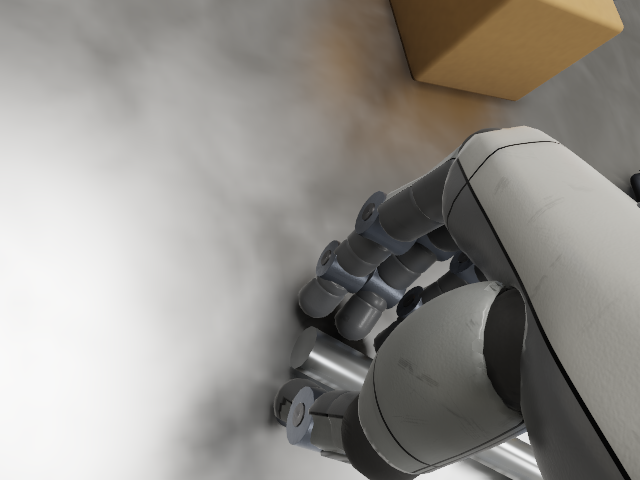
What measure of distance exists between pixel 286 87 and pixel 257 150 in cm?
3.9

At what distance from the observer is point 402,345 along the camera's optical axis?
0.352 feet

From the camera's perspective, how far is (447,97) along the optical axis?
1.001ft

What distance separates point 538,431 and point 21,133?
0.166 meters

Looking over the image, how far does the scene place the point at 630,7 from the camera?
52.0cm

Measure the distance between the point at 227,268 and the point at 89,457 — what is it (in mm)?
73

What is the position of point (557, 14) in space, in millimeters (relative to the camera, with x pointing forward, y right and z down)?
(260, 112, -106)

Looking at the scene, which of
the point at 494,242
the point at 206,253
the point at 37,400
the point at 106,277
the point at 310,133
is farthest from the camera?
the point at 310,133

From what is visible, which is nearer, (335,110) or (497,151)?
(497,151)

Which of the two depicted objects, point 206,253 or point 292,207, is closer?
point 206,253

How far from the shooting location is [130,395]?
0.163 meters

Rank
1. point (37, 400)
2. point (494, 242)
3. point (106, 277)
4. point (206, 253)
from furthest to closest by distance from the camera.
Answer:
point (206, 253), point (106, 277), point (37, 400), point (494, 242)

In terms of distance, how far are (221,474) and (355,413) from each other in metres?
0.065

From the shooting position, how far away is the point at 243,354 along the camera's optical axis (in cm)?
18.7

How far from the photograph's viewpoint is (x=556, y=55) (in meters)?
0.297

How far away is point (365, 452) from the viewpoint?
12.2cm

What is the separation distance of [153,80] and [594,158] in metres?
0.301

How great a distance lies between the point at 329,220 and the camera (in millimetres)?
228

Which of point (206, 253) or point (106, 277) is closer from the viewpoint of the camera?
point (106, 277)

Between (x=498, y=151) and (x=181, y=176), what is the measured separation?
11.7 cm

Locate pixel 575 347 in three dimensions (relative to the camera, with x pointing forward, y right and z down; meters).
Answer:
(0.079, 0.036, 0.015)

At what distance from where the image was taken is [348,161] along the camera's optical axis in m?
0.246

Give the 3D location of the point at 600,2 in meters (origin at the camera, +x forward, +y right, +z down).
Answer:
(0.280, 0.142, -0.120)
